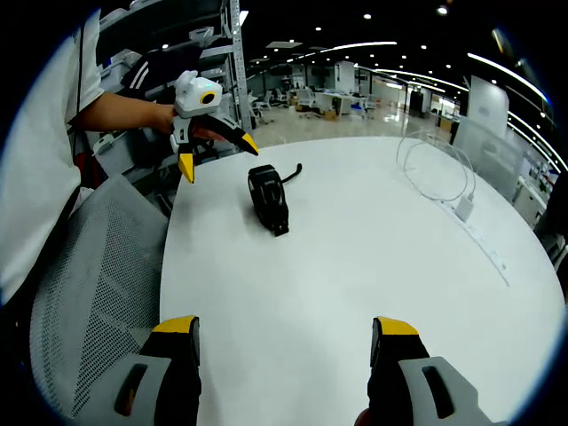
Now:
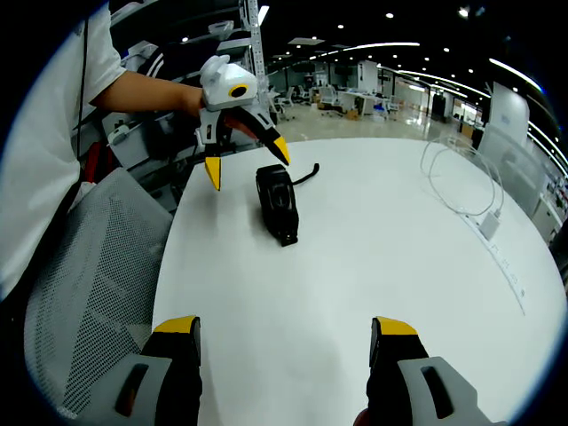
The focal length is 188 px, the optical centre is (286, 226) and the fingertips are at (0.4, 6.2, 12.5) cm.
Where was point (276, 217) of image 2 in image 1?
[268, 211]
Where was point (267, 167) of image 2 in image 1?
[258, 167]
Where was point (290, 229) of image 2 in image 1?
[282, 220]
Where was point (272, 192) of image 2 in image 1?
[264, 188]
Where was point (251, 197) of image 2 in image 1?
[242, 196]
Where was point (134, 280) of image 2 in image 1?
[137, 281]
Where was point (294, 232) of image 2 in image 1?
[286, 223]
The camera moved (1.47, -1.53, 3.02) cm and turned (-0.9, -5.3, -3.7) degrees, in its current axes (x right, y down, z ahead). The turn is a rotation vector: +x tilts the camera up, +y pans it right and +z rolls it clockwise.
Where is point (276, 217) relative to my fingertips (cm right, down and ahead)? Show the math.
Same point in image 1: (268, 211)
Lens distortion: small
With the camera's turn undone = (268, 211) rotated by (0.9, 5.3, 3.7) degrees = (287, 208)
Parallax in x = 287 - 276 = 11 px
Pixels from centre = 287 - 286 = 1 px
Depth = (focal length * move right - pixels from centre * move ahead) / parallax = (188 * 1.47 - 1 * 3.02) / 11 = (276.36 - 3.02) / 11 = 273.34 / 11 = 24.8 cm
Right of the camera = (x - centre x) * depth / focal length = (276 - 286) * 24.8 / 188 = -1.3 cm
Down from the camera = (y - centre y) * depth / focal length = (217 - 226) * 24.8 / 188 = -1.2 cm
From the fingertips = (right, down, depth) - fingertips = (-1.3, -1.2, 24.8) - (0.4, 6.2, 12.5) = (-1.7, -7.4, 12.3) cm
Between the fingers? no
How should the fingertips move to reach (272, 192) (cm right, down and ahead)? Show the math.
Same point in image 1: (264, 188)
Lens distortion: small
With the camera's turn undone = (264, 188) rotated by (0.9, 5.3, 3.7) degrees = (284, 184)
Parallax in x = 284 - 272 = 12 px
Pixels from centre = 284 - 286 = -2 px
Depth = (focal length * move right - pixels from centre * move ahead) / parallax = (188 * 1.47 - (-2) * 3.02) / 12 = (276.36 - (-6.04)) / 12 = 282.4 / 12 = 23.5 cm
Right of the camera: about -1.9 cm
Down from the camera: about -4.3 cm
From the fingertips = (right, down, depth) - fingertips = (-1.9, -4.3, 23.5) - (0.4, 6.2, 12.5) = (-2.3, -10.5, 11.0) cm
Between the fingers? no
